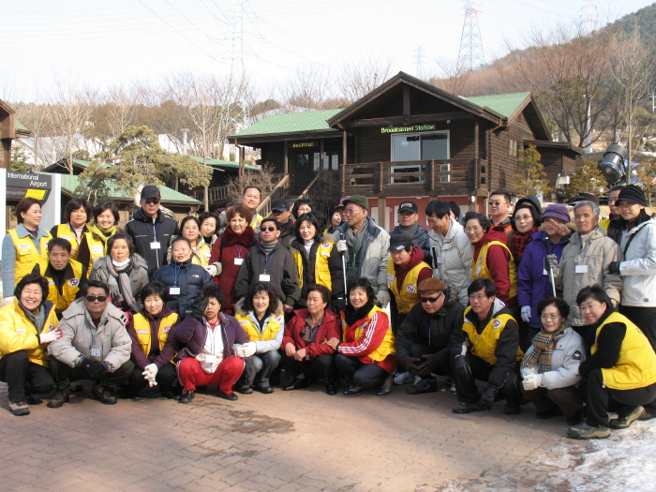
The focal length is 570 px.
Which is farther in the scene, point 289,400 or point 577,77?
point 577,77

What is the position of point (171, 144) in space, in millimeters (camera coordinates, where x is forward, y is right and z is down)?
(51719, -14312, -9228)

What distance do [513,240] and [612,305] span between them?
1.48 meters

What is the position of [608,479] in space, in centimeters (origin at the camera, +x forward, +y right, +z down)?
(372, 184, 153)

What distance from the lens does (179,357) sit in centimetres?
584

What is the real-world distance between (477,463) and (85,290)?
156 inches

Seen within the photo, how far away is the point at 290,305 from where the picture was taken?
6.51 meters

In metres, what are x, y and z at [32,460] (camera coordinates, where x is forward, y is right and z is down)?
(4.15, -2.16, 1.57)

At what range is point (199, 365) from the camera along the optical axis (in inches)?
227

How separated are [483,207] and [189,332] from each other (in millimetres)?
18521

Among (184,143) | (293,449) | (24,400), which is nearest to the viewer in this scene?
(293,449)

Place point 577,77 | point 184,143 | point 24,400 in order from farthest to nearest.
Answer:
point 184,143 → point 577,77 → point 24,400

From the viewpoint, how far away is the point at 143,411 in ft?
17.7

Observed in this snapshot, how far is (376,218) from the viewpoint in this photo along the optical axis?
23.0m

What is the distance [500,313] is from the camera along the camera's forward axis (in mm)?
5312

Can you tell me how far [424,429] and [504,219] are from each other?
2.67m

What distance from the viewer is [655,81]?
54.5 m

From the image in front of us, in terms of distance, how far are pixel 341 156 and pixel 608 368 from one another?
22.8 metres

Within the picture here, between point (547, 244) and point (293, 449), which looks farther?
point (547, 244)

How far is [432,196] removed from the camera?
2127cm

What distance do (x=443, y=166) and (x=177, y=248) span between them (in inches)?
710

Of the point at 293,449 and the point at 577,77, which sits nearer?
the point at 293,449

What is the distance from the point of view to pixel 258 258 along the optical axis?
645 centimetres
